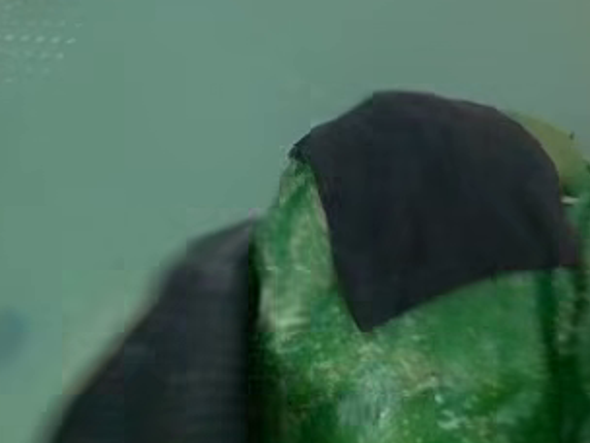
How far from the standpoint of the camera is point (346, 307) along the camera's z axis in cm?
7.8

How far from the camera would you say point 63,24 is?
198mm

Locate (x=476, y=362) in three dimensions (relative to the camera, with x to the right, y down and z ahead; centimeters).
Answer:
(1.8, 1.4, 7.4)

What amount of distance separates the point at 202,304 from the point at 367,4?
0.394 ft

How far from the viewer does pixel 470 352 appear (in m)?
0.074

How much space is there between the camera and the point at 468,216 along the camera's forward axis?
7.9 centimetres

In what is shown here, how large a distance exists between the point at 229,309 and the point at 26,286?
89 millimetres

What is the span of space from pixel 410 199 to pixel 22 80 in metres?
0.136

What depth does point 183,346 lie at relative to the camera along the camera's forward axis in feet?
0.249

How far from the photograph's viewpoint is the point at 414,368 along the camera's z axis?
7.4 centimetres

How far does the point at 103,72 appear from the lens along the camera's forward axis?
0.185m

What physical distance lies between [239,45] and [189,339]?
11.7cm

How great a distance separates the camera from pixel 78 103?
7.14 inches

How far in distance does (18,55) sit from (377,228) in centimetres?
14.3

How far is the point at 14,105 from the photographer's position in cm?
18.5

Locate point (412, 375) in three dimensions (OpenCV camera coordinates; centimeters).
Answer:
(1.1, 1.5, 7.4)

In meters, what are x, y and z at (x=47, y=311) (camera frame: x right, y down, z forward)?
(-0.047, 0.017, 0.154)
